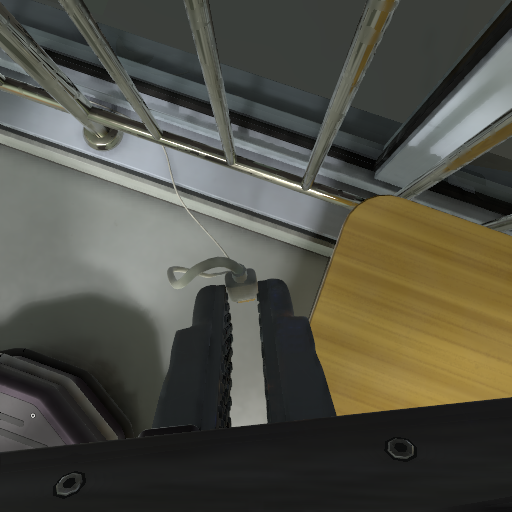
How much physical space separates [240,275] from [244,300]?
0.021 meters

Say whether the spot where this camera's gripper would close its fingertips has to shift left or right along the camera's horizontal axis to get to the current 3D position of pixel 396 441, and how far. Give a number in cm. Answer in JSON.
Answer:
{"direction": "right", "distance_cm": 2.6}

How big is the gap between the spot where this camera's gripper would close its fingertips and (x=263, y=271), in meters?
0.795

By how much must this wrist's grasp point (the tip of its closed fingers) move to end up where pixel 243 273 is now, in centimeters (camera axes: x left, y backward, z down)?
(0.0, 1.0, -1.2)

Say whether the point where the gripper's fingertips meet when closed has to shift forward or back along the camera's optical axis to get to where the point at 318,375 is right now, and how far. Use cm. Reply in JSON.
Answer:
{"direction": "back", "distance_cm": 5.8}

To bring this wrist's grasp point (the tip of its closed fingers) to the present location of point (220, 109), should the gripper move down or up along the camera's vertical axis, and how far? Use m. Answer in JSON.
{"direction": "up", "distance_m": 0.183}

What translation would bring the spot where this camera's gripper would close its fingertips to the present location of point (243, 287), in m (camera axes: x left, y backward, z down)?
(0.000, 0.003, -0.007)

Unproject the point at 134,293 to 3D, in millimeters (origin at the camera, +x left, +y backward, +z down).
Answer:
(265, -957, 82)

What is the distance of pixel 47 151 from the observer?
0.866 meters

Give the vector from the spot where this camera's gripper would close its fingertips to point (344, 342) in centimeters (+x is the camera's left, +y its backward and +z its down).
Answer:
(-10.0, -31.1, 7.5)

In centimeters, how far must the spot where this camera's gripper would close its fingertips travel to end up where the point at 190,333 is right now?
3.8

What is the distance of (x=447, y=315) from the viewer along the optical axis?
1.558ft

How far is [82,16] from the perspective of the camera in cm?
39.8

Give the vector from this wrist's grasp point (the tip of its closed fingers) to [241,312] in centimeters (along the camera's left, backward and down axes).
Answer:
(2.7, -78.8, 10.4)

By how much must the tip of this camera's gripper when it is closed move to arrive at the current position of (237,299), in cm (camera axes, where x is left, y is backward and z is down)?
(0.3, -0.5, -0.2)

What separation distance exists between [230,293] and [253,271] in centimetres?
1.2

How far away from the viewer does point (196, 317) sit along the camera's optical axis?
13.8 centimetres

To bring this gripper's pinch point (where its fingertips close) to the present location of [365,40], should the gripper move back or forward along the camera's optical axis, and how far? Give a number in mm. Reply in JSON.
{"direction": "forward", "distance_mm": 124}

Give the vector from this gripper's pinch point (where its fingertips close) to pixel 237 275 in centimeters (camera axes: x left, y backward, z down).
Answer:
(0.2, 1.0, -1.2)
